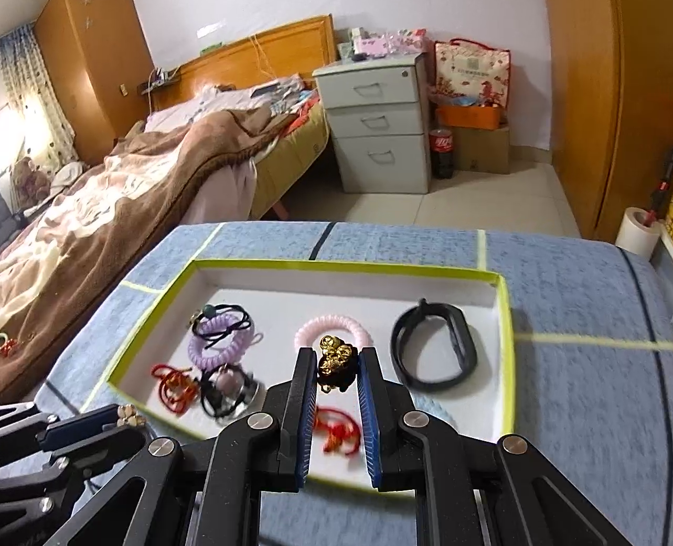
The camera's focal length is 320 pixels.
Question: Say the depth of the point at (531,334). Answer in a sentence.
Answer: The image puts the point at (531,334) at a depth of 195 mm.

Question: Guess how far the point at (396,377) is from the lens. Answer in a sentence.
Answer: From the viewpoint of this photo, the point at (396,377) is 196 mm away.

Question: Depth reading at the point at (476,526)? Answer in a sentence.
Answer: The z-distance from the camera to the point at (476,526) is 42 mm.

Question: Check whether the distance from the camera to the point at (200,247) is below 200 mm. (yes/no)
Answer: No.

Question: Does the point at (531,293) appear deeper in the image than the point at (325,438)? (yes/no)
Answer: Yes.

